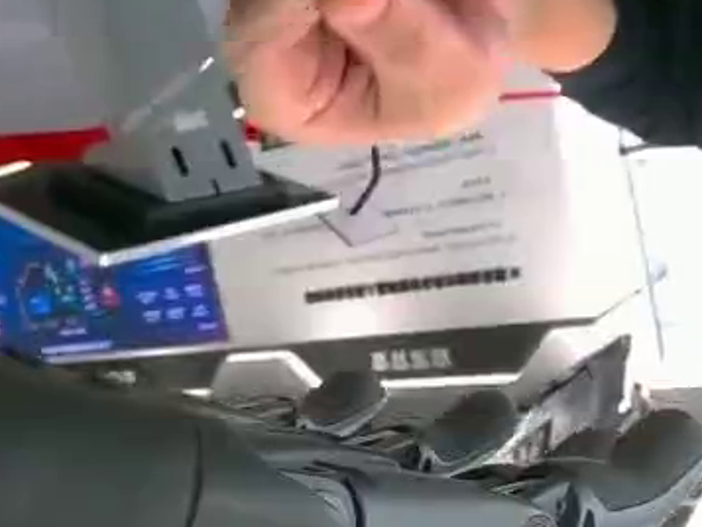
Has the spot at (199, 113) got more than 10 feet of space between it and the camera?
No.

How far off is the spot at (494, 181) from whoever took this picture?
16.4 feet.

Give the depth of the spot at (425, 347) relative to the camera.
17.6 feet.

How far into the scene is the spot at (573, 187), counting from the camera?
About 15.9 feet from the camera.

The spot at (494, 146) or the spot at (134, 301), farther from camera?
The spot at (134, 301) is more distant.

need distance the spot at (199, 113) to the spot at (317, 297)
About 13.8 feet apart.

What is the distance between the camera and the spot at (317, 297)?
18.3 feet.

